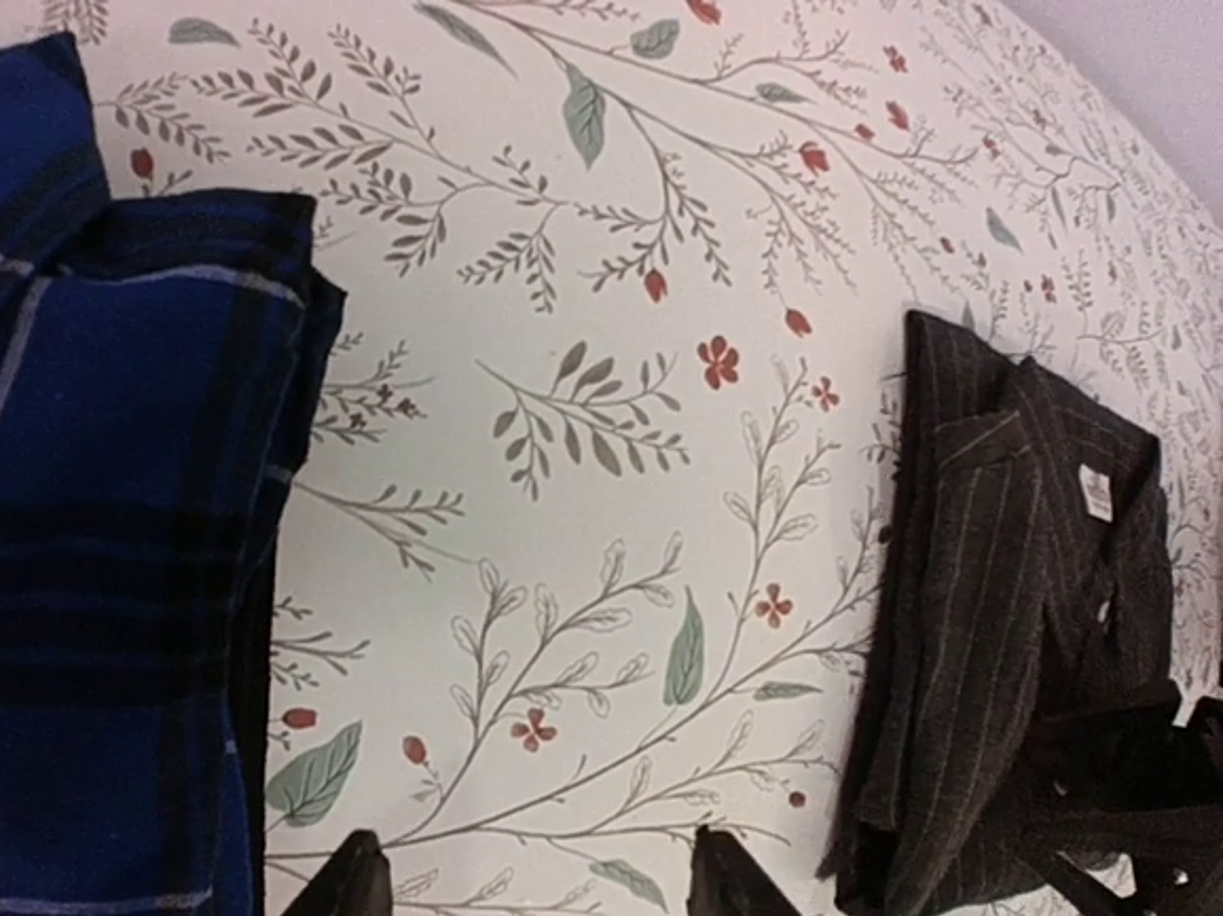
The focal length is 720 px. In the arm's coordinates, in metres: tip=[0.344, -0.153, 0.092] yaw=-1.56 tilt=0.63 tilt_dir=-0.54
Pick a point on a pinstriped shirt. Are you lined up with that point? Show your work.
Pinstriped shirt: at (1027, 570)
Where the gripper would land if lowered straight down: (414, 726)
Gap right in the image ≈ 0.192 m
Gap up in the image ≈ 0.036 m
Image right, in the arm's axes = (cos(yaw), sin(yaw)) = (cos(-1.56), sin(-1.56)) = (0.011, -1.000)
Image up, in the arm's axes = (-sin(yaw), cos(yaw)) = (1.000, 0.011)
Move = gap right · image right + gap up · image up = 0.192 · (0.011, -1.000) + 0.036 · (1.000, 0.011) = (0.038, -0.192) m
Goal = tip + move = (0.344, -0.153) + (0.038, -0.192) = (0.382, -0.345) m
Length of the move = √(0.038² + (-0.192)²) = 0.196 m
Lined up (within 0.02 m)? 0.196 ≥ 0.02, so no
